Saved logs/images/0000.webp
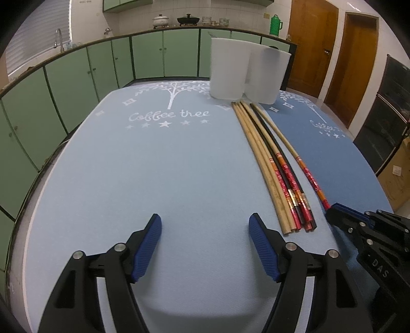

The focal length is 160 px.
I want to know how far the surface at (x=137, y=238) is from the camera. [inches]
It's about 3.3 in away.
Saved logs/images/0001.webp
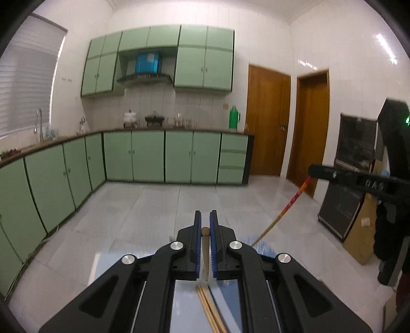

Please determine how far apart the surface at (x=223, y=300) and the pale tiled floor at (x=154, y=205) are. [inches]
About 58.0 in, straight-line.
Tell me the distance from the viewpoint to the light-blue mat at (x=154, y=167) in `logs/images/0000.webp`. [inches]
6.4 in.
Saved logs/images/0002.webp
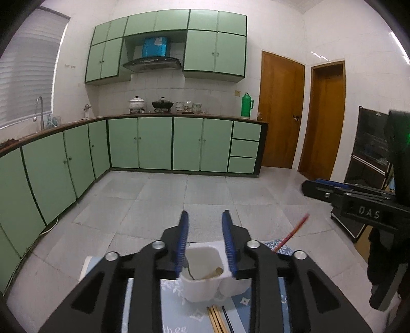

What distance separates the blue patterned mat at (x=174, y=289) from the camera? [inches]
The depth is 10.6 in.
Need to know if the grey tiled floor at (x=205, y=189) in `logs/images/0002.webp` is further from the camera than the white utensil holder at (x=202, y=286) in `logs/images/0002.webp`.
Yes.
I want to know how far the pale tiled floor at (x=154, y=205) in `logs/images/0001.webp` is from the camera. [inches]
The camera is 64.4 in from the pale tiled floor at (x=154, y=205) in `logs/images/0001.webp`.
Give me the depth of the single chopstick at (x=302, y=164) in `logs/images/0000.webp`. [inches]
It's roughly 6.8 in from the lens.
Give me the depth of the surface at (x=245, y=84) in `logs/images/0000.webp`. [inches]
That's 10.4 in.
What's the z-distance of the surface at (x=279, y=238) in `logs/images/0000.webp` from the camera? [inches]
About 3.3 in.
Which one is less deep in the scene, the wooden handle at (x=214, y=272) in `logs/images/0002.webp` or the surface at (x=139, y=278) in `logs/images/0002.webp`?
The surface at (x=139, y=278) in `logs/images/0002.webp` is nearer.
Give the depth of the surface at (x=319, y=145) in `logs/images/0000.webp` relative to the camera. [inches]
About 8.3 in from the camera.
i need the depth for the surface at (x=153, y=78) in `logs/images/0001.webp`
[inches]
Somewhere near 69.9 in.
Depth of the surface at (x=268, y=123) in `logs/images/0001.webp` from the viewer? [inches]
Its depth is about 99.9 in.
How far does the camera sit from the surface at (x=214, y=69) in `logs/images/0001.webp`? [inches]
Its depth is about 69.6 in.
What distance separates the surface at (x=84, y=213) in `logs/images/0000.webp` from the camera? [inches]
Roughly 4.7 in.
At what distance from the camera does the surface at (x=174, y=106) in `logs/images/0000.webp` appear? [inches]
Its depth is about 9.8 in.
